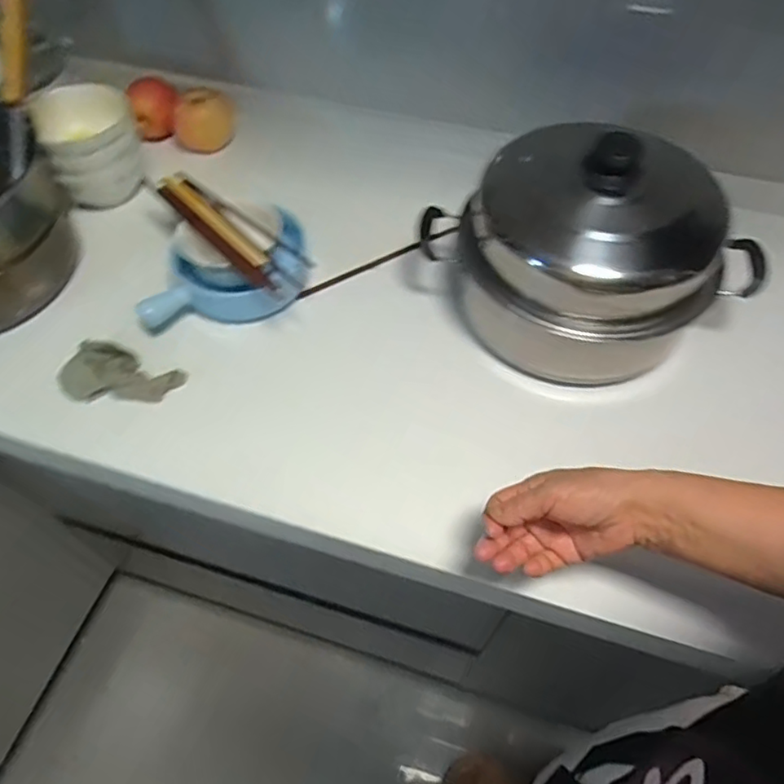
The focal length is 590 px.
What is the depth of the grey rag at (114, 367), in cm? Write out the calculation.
Opposite edges: (58, 374), (187, 375)
Real size ≈ 13.6 cm
Apparent size = √((187 - 58)² + (375 - 374)²) = 129 px
Distance = focal length · real size / apparent size = 590 · 13.6 / 129 = 62.2 cm
